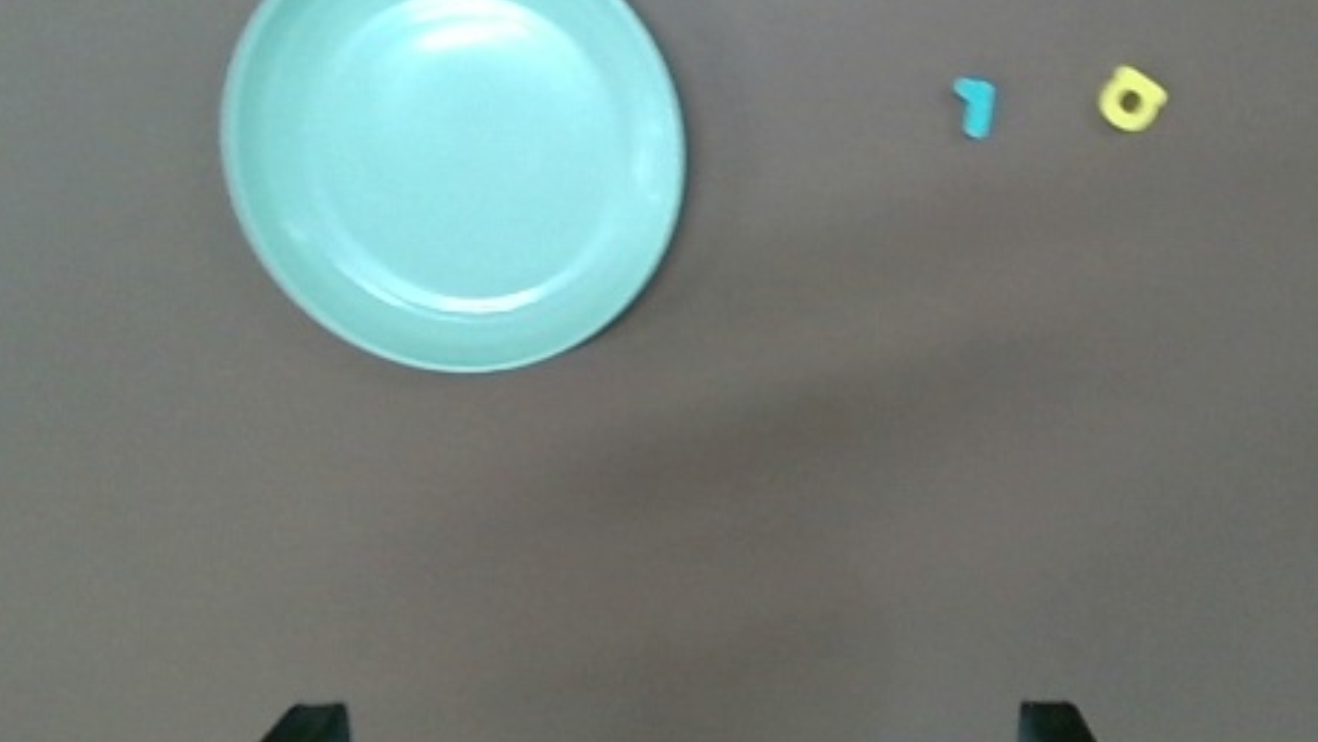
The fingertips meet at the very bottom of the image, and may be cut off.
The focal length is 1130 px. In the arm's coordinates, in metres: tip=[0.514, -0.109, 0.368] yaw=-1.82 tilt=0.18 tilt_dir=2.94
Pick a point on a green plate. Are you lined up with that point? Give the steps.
Green plate: pixel (452, 144)
Spot straight below the gripper: (729, 218)
Error right in the image ≈ -0.123 m
Error up in the image ≈ 0.038 m
Image right, in the arm's axes = (cos(yaw), sin(yaw)) = (cos(-1.82), sin(-1.82)) = (-0.247, -0.969)
Image up, in the arm's axes = (-sin(yaw), cos(yaw)) = (0.969, -0.247)
Move = error right · image right + error up · image up = -0.123 · (-0.247, -0.969) + 0.038 · (0.969, -0.247) = (0.067, 0.110) m
Target = tip + move = (0.514, -0.109) + (0.067, 0.110) = (0.581, 0.001) m
Length of the move = √(0.067² + 0.110²) = 0.129 m
Lined up (within 0.02 m)? 0.129 ≥ 0.02, so no
